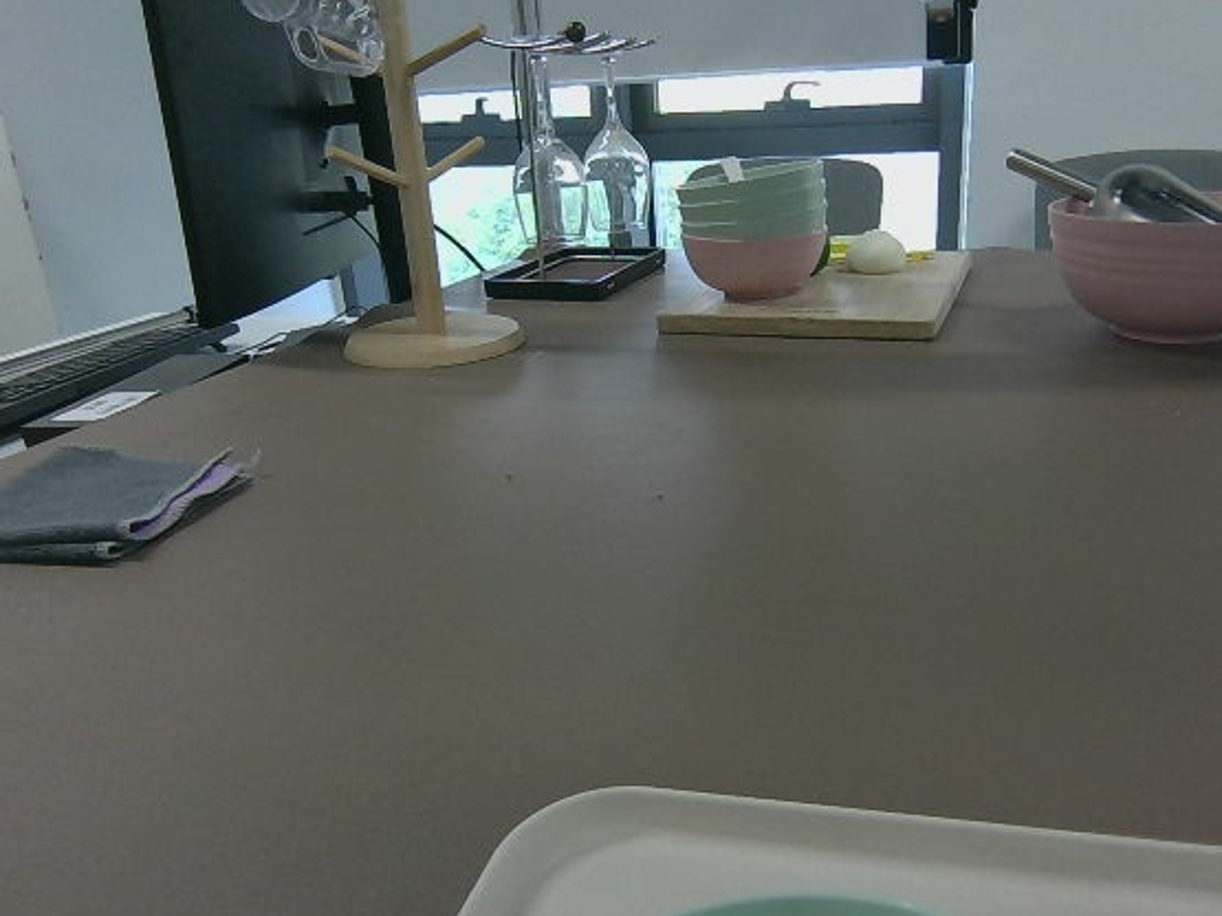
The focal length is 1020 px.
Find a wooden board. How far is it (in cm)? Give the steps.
Position in the image: (839, 304)
Endpoints: (663, 333), (957, 292)
Size in the image = √((957 − 663)² + (333 − 292)²) = 297 px
True size ≈ 26.4 cm
Depth = focal length × true size ÷ size in the image = 1020 × 26.4 ÷ 297 = 90.7 cm
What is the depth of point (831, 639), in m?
0.39
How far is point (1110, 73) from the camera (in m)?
1.90
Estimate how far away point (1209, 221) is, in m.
0.76
